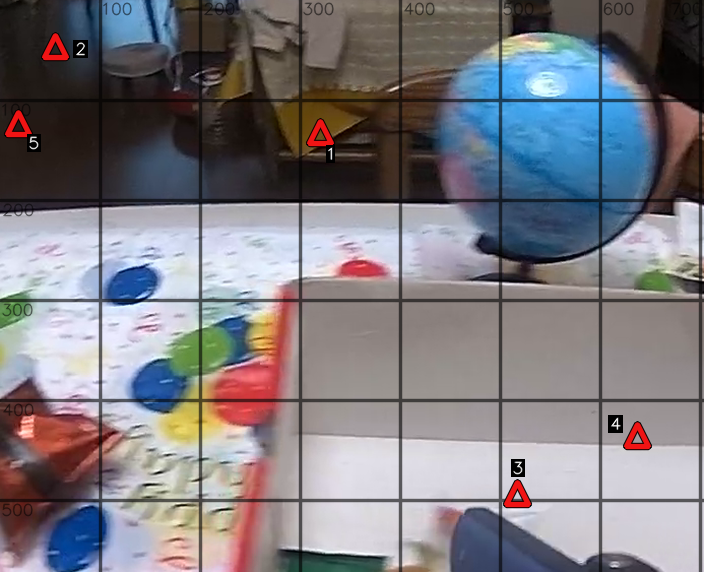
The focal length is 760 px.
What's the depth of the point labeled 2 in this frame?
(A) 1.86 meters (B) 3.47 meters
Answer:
(B)
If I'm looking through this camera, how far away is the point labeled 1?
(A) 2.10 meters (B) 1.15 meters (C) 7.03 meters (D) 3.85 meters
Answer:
(A)
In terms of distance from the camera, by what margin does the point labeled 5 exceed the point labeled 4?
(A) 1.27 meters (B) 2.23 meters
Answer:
(B)
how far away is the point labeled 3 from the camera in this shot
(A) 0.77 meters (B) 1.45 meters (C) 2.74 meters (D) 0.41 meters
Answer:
(D)
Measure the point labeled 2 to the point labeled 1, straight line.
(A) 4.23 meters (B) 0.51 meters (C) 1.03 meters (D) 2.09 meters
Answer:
(D)
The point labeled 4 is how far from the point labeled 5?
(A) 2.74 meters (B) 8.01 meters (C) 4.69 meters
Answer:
(A)
